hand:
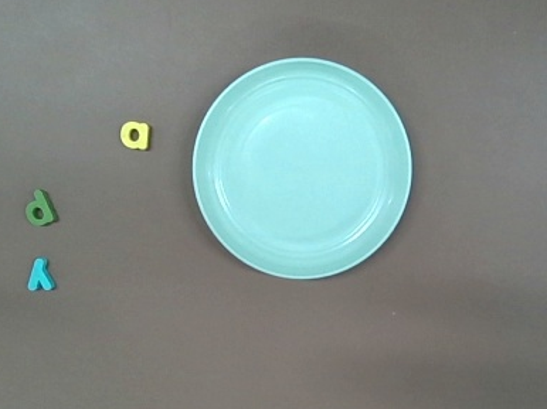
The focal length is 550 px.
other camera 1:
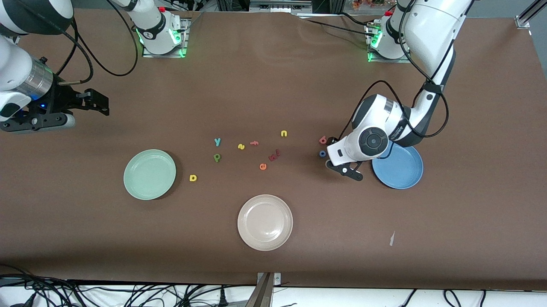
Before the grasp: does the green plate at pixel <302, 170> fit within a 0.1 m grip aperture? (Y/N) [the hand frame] N
